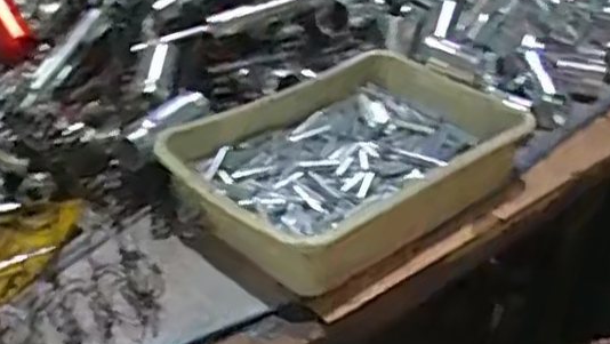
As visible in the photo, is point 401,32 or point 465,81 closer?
point 465,81

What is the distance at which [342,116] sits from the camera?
0.541 meters

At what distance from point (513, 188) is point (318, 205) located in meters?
0.131

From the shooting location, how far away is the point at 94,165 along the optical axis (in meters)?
0.478

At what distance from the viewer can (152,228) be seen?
0.449m

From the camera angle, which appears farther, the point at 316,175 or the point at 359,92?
the point at 359,92

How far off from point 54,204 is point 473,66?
0.950 feet

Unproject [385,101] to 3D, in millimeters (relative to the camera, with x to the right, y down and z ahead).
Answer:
(56, -49, 559)

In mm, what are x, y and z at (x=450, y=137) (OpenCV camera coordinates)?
(95, -22, 524)

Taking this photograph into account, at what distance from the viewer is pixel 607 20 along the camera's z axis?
64.6 centimetres

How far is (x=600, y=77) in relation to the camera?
60.9 centimetres

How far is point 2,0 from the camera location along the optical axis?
0.529m

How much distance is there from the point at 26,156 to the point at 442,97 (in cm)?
27.0

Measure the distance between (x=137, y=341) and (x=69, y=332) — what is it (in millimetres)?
32

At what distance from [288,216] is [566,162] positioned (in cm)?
20.5

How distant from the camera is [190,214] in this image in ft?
1.525

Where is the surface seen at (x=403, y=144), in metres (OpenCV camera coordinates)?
(0.064, -0.018, 0.519)

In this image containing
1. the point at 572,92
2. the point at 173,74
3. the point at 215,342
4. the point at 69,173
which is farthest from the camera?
the point at 572,92

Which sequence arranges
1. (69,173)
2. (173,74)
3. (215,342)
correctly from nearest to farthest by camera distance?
(215,342), (69,173), (173,74)

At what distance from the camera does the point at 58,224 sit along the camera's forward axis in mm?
441

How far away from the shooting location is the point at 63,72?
0.517m

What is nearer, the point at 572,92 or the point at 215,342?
the point at 215,342

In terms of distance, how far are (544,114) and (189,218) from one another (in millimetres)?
260
